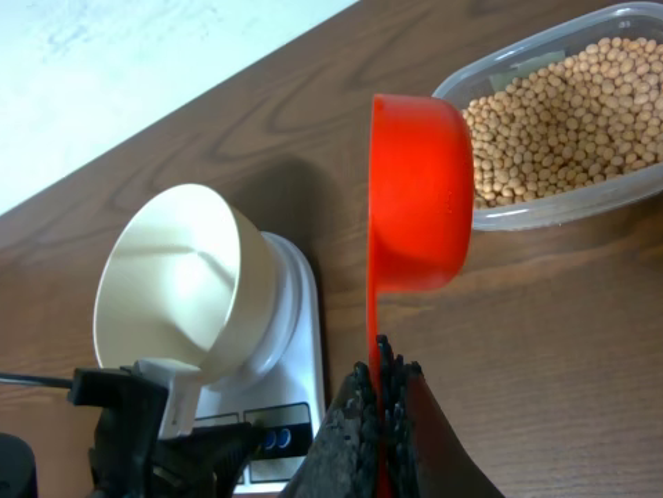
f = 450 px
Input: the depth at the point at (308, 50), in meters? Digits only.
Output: 0.506
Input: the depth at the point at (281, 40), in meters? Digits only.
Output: 0.527
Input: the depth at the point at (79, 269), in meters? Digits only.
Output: 0.641
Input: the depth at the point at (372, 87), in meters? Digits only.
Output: 0.435
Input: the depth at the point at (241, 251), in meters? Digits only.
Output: 0.317
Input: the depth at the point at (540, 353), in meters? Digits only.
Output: 0.283
